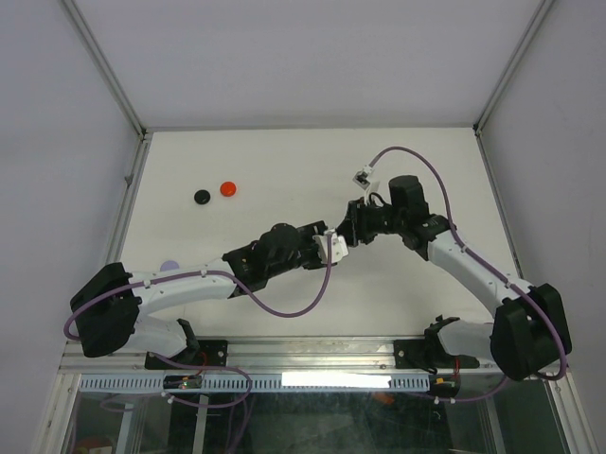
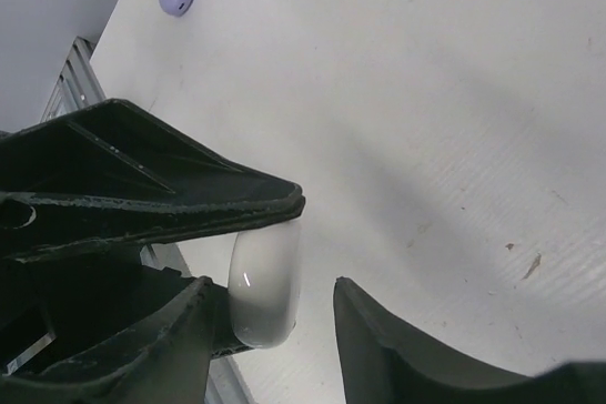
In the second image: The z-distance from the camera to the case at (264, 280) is 13.2 cm.
